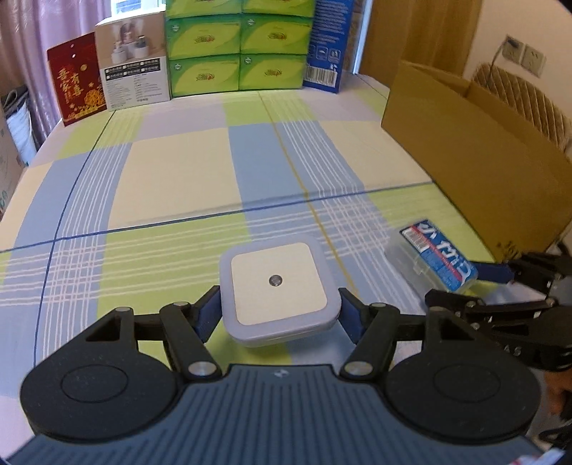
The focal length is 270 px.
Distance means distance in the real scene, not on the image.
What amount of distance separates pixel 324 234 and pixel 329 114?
0.894 ft

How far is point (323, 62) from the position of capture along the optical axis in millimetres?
463

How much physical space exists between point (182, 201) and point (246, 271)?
0.511ft

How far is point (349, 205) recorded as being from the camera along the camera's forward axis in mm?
282

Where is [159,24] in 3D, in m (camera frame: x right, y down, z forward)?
(-0.201, -0.339, 0.313)

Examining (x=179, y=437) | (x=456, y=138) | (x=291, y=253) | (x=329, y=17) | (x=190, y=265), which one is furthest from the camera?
(x=329, y=17)

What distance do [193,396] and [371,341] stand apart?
0.175 feet

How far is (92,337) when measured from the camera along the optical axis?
0.220 ft

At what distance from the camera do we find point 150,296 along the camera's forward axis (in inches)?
7.59

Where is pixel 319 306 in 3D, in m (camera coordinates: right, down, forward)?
(0.019, 0.039, 0.129)

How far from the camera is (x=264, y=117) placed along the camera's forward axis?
0.397 meters

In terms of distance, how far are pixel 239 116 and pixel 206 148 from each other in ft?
0.336

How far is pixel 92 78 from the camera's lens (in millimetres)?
338

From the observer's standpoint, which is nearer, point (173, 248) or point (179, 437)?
point (179, 437)

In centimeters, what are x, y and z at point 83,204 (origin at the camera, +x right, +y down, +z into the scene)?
(-23.1, -2.7, 24.8)

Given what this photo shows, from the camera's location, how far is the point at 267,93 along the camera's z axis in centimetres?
46.9

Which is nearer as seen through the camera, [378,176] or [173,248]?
[173,248]

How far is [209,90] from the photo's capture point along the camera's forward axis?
44.8cm

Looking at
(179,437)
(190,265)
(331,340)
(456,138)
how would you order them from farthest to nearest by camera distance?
(456,138) > (190,265) > (331,340) > (179,437)

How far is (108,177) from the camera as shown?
282 millimetres

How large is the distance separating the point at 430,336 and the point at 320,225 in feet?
0.628

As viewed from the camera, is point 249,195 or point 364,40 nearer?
point 249,195

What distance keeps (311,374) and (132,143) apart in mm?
386
